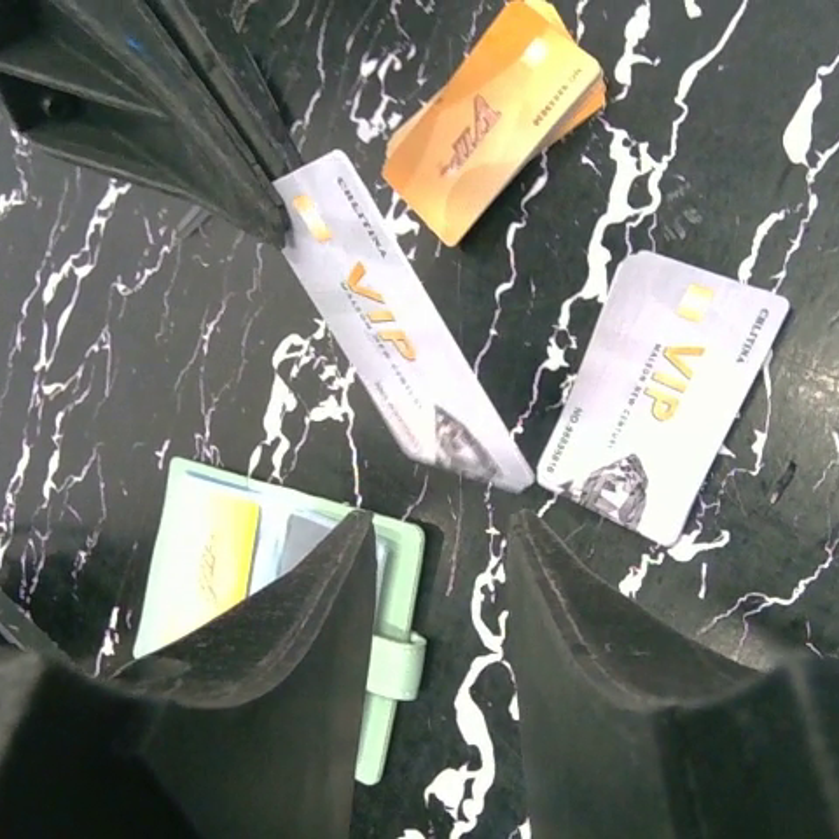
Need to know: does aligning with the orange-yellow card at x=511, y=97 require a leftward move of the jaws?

No

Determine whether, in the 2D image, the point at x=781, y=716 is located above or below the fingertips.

Below

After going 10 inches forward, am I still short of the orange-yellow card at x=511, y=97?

No

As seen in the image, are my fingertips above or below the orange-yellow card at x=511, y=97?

Below

